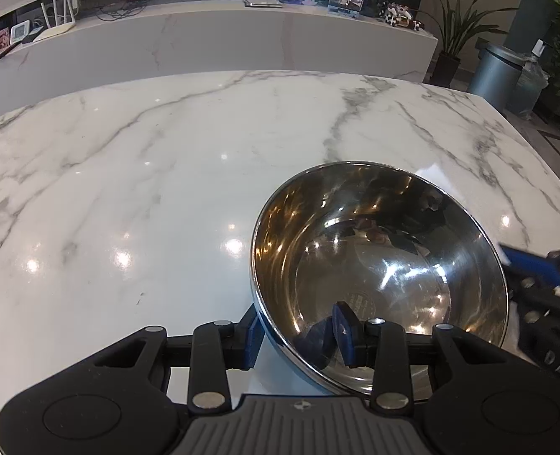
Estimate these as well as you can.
The z-distance from the camera to the steel bowl @ [378, 261] is 17 centimeters.
The distance between the lens and the marble table @ [128, 174] is 25 centimeters.
The distance from the camera to the spot at [57, 109] exceeds that to the spot at [37, 206] by 10 centimeters.
In camera coordinates, the spot at [284, 99] has a depth of 35 centimeters.
